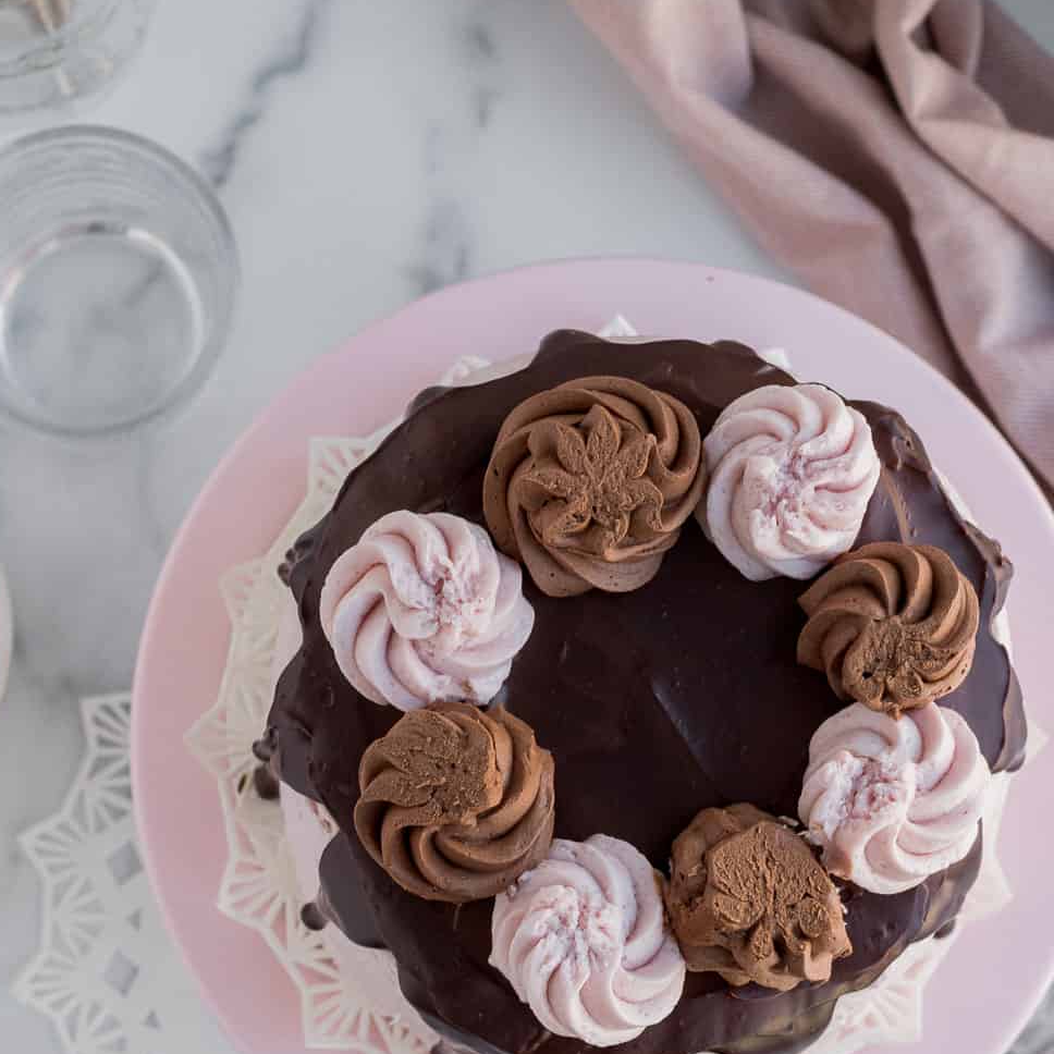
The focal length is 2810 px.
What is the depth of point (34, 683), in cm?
79.2
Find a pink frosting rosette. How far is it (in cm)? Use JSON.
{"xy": [426, 611], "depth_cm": 60.9}
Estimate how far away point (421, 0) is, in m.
0.817
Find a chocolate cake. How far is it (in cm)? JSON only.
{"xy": [645, 709], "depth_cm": 62.6}
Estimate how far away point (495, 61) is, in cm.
81.5
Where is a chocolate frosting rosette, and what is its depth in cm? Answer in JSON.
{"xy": [592, 483], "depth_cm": 60.0}
